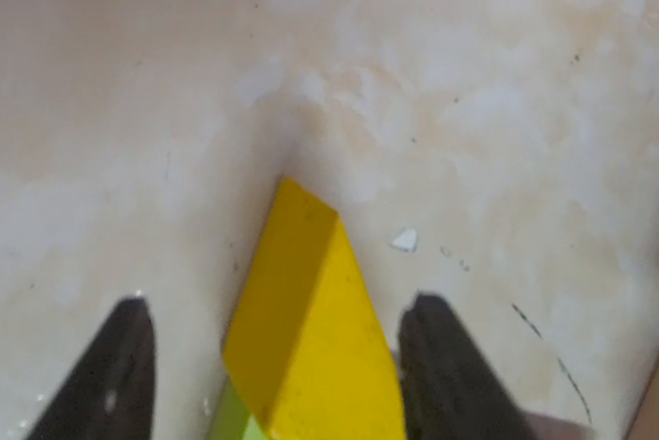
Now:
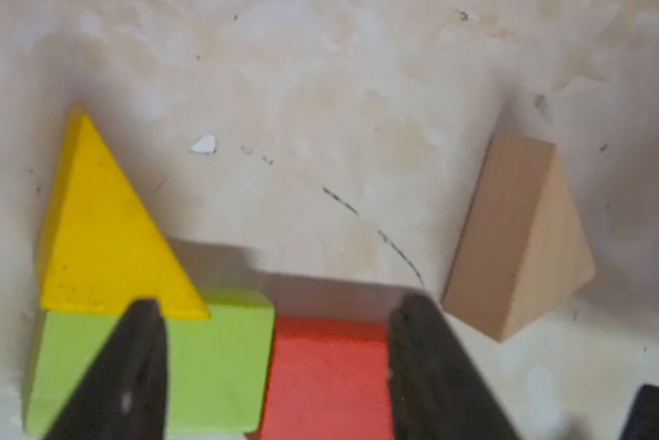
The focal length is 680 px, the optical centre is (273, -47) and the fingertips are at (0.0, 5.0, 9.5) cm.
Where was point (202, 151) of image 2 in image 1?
[403, 247]
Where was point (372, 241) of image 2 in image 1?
[550, 369]
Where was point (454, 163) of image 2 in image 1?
[639, 294]
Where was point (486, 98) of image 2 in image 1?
out of view
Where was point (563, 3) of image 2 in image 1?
out of view
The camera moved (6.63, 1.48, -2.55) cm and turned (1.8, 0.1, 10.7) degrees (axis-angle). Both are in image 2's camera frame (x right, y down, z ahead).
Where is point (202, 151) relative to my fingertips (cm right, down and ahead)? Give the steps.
Match in image 1: (403, 247)
Lens distortion: small
Without the rotation = (403, 247) rotated by (-1.8, -0.1, -10.7) degrees = (459, 243)
Disparity in x = 459 - 202 = 257 px
Pixels from centre = 459 - 273 = 186 px
Depth = (focal length · move right - pixels from centre · move ahead) / disparity = (680 · 6.63 - 186 · (-2.55)) / 257 = (4508.4 - (-474.3)) / 257 = 4982.7 / 257 = 19.4 cm
Right of the camera ≈ -2.0 cm
Down from the camera ≈ 5.3 cm
From the fingertips = (right, down, depth) - fingertips = (-2.0, 5.3, 19.4) - (0.0, 5.0, 9.5) = (-2.0, 0.3, 9.9) cm
Between the fingers? no
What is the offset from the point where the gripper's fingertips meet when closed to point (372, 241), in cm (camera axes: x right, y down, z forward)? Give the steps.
Match in image 1: (550, 369)
Lens distortion: small
Without the rotation = (550, 369) rotated by (-1.8, -0.1, -10.7) degrees = (630, 338)
Disparity in x = 630 - 372 = 258 px
Pixels from centre = 630 - 273 = 357 px
Depth = (focal length · move right - pixels from centre · move ahead) / disparity = (680 · 6.63 - 357 · (-2.55)) / 258 = (4508.4 - (-910.35)) / 258 = 5418.75 / 258 = 21.0 cm
Right of the camera ≈ 3.1 cm
Down from the camera ≈ 8.3 cm
From the fingertips = (right, down, depth) - fingertips = (3.1, 8.3, 21.0) - (0.0, 5.0, 9.5) = (3.1, 3.3, 11.5) cm
Between the fingers? no
